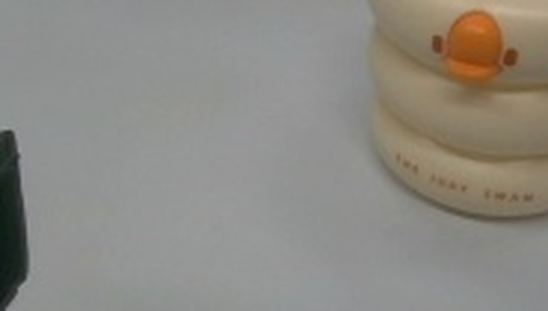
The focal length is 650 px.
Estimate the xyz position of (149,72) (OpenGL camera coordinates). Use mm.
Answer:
(-69, 46, -354)

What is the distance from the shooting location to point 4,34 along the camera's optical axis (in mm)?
403

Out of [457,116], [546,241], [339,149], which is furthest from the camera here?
[339,149]

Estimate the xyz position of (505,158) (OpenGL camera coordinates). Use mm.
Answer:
(83, -1, -231)

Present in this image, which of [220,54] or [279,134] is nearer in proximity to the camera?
[279,134]

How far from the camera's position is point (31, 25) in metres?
0.41

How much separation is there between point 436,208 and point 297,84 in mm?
106

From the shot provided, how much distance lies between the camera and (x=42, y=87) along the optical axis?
1.162 feet

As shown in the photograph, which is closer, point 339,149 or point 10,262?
point 10,262

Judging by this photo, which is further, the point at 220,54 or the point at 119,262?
the point at 220,54

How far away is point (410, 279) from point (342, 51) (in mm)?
150

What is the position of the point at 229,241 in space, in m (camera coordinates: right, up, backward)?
(-0.018, -0.034, -0.261)

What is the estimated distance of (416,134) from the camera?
0.24 meters

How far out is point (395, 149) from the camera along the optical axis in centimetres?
25.6

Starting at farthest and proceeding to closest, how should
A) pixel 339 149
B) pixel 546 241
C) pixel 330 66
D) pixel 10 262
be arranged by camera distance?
pixel 330 66
pixel 339 149
pixel 546 241
pixel 10 262

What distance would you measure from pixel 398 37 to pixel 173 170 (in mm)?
126

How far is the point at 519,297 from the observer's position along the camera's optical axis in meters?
0.23

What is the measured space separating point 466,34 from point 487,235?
0.09 m

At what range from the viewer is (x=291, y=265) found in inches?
9.79

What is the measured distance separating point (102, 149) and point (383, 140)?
136 mm

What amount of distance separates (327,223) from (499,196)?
2.64 inches

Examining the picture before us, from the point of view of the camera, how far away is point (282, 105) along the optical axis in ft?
1.05

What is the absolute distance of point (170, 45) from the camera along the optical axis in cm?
37.2
